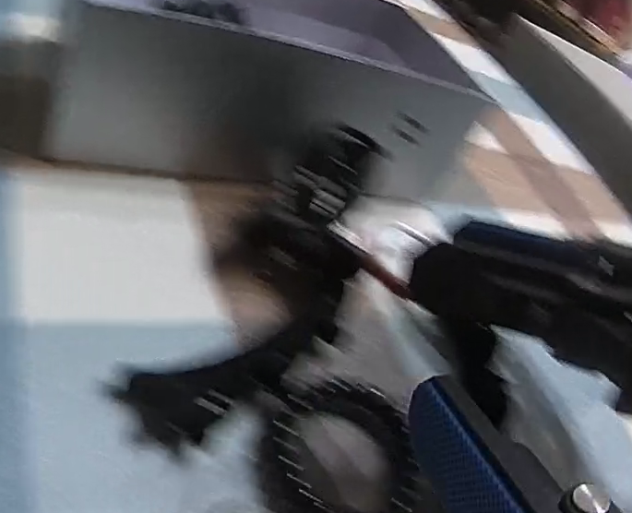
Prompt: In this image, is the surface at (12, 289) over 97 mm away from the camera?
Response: Yes

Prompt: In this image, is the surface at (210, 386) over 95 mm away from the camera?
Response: Yes

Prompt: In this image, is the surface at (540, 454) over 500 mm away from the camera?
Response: No

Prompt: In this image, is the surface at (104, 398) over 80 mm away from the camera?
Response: Yes

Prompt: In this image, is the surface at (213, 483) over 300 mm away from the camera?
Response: No

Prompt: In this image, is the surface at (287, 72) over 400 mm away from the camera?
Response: No

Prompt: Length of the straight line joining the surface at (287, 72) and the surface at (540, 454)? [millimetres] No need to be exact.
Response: 172

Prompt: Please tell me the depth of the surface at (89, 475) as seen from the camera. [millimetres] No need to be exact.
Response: 122

